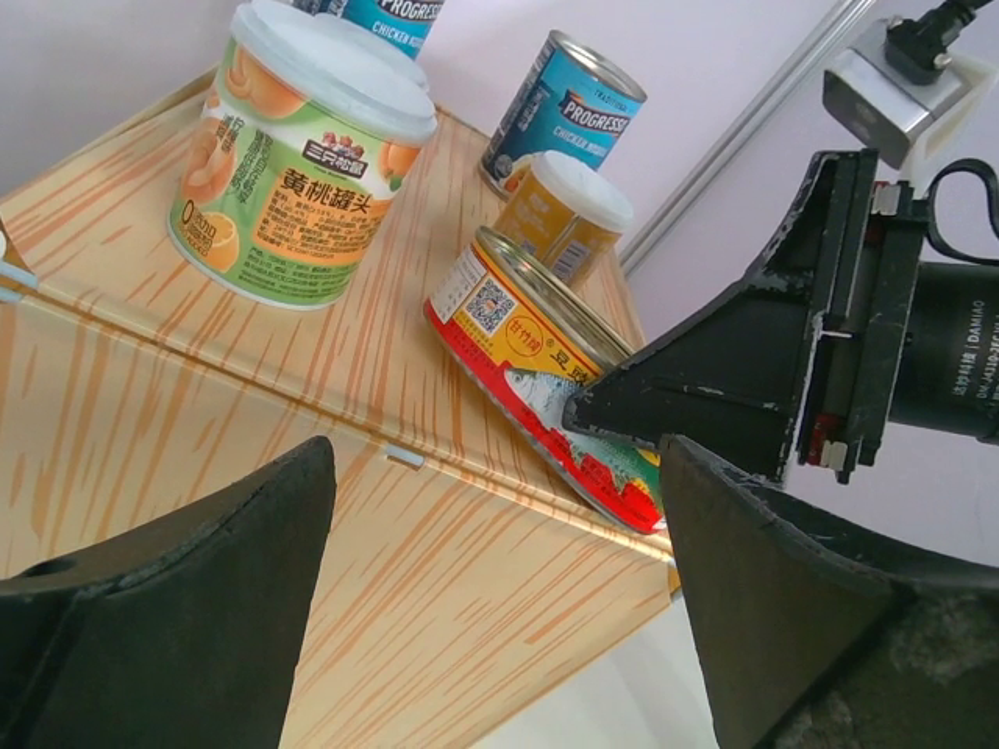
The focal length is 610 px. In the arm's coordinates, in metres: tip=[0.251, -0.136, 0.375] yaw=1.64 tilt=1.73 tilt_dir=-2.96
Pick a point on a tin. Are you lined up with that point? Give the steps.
Tin: at (522, 334)
Spot straight below the gripper: (390, 565)
Offset right in the picture ~ 0.023 m
Offset up in the picture ~ 0.091 m
Picture right, in the arm's axes = (cos(yaw), sin(yaw)) = (cos(1.64), sin(1.64)) = (-0.069, 0.998)
Picture up, in the arm's axes = (-sin(yaw), cos(yaw)) = (-0.998, -0.069)
Move = offset right * picture right + offset up * picture up = 0.023 * (-0.069, 0.998) + 0.091 * (-0.998, -0.069) = (-0.092, 0.017) m
Target = tip + move = (0.251, -0.136) + (-0.092, 0.017) = (0.159, -0.119) m
Distance to move = sqrt((-0.092)**2 + 0.017**2) = 0.094 m
Lined up (within 0.02 m)? 0.094 >= 0.02, so no
